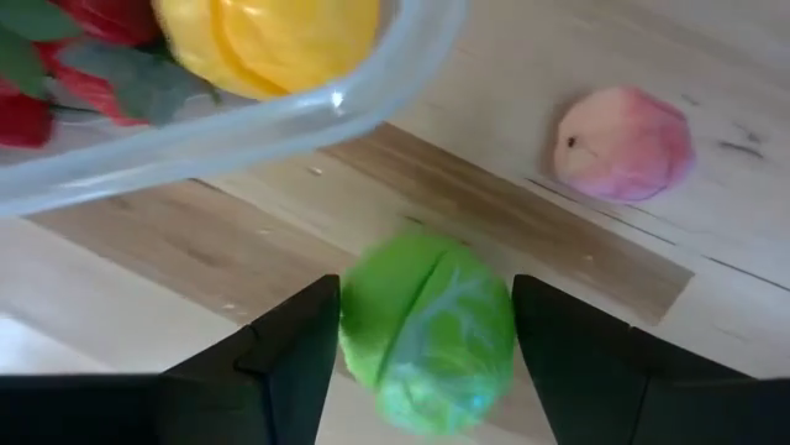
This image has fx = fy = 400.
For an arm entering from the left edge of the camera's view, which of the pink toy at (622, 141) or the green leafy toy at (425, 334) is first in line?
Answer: The green leafy toy
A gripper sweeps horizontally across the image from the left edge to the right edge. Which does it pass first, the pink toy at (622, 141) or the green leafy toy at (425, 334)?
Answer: The green leafy toy
